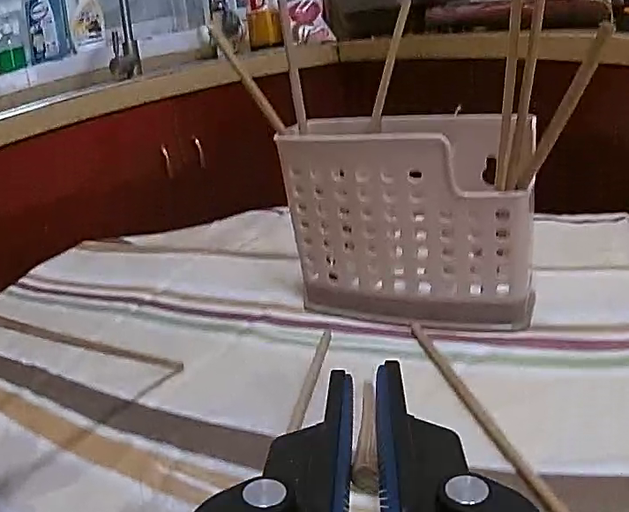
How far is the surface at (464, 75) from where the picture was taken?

83.7 centimeters

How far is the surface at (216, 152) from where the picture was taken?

100.0 centimeters

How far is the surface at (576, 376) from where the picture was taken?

30.8 centimeters

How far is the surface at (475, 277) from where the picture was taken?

36.5 centimeters

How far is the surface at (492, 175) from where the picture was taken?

38.3 centimeters

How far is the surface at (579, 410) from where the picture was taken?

28.1 centimeters

